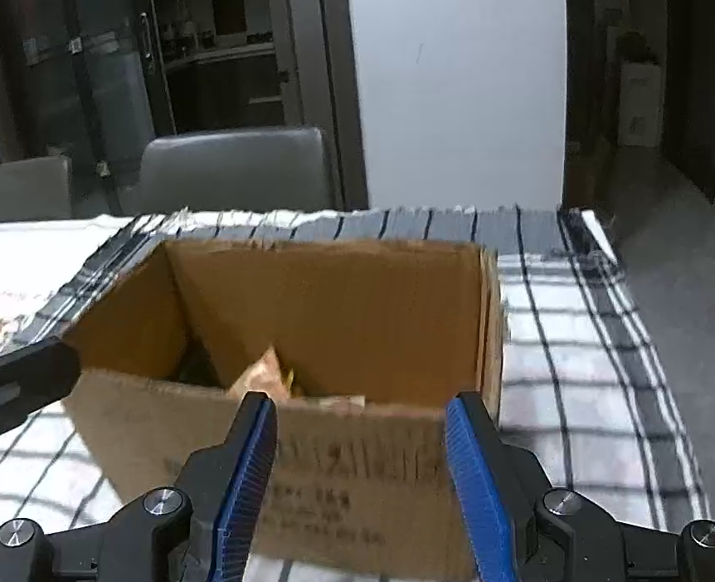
In this picture, how far from the camera is the surface at x=615, y=113? Answer: 3.00 meters.
what's the real distance the surface at x=615, y=113 to the surface at x=683, y=269 Answer: 1.71 meters.
Estimate the distance from the camera to the surface at x=586, y=417. Answer: 0.36 meters.
Quick one: the surface at x=55, y=285 or the surface at x=683, y=269, which is farther out from the camera? Answer: The surface at x=683, y=269.
Which of these is closer to the viewer: the surface at x=652, y=300 or the surface at x=231, y=110? Answer: The surface at x=652, y=300.
What distance separates the surface at x=58, y=2 from the camera? Answer: 1.44 meters.
